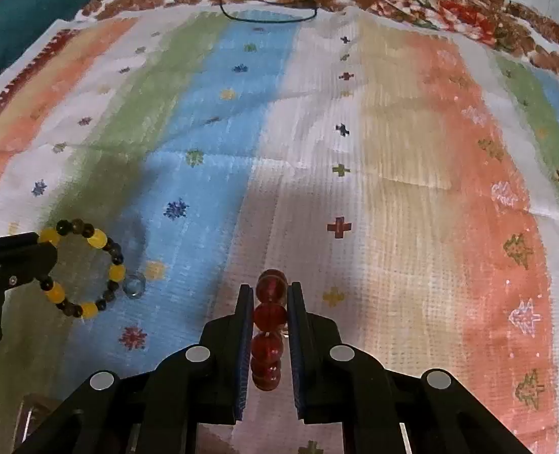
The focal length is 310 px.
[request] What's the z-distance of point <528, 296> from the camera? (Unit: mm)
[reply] 218mm
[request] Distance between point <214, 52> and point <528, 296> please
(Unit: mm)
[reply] 501mm
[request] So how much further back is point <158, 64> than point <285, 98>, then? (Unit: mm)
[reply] 54mm
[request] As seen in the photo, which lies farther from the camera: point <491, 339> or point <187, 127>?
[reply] Point <187, 127>
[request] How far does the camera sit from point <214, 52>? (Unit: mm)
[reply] 408mm
